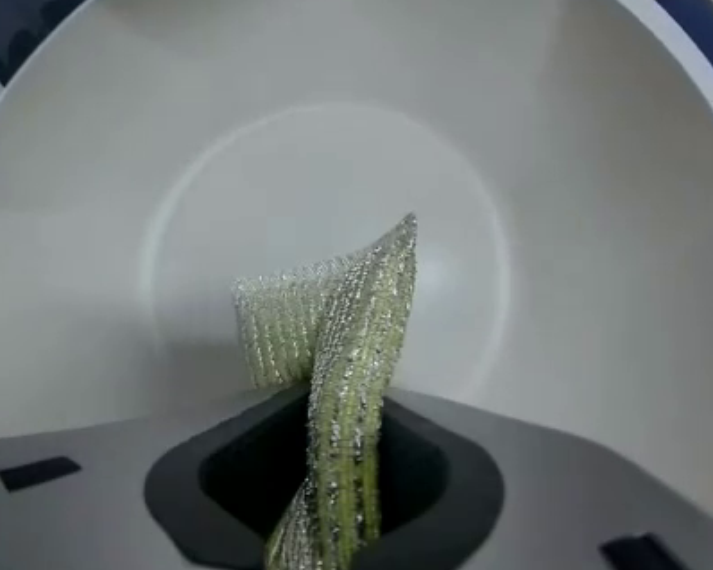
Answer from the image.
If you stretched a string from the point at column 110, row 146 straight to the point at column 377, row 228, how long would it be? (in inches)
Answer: 5.8
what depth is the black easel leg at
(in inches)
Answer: no black easel leg visible
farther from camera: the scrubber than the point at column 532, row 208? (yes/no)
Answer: no
